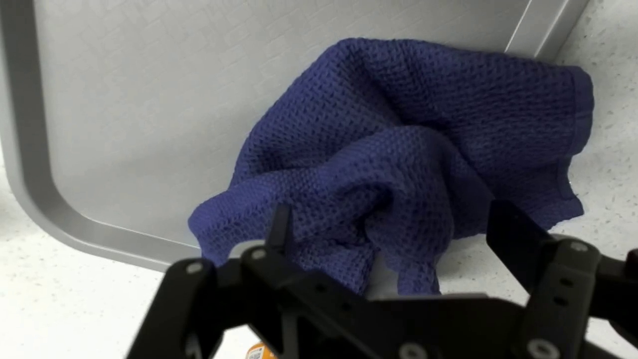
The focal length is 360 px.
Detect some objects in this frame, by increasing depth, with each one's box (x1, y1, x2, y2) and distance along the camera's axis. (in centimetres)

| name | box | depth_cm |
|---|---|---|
| blue cloth | [188, 38, 594, 294] | 18.4 |
| gray tray | [0, 0, 587, 270] | 24.0 |

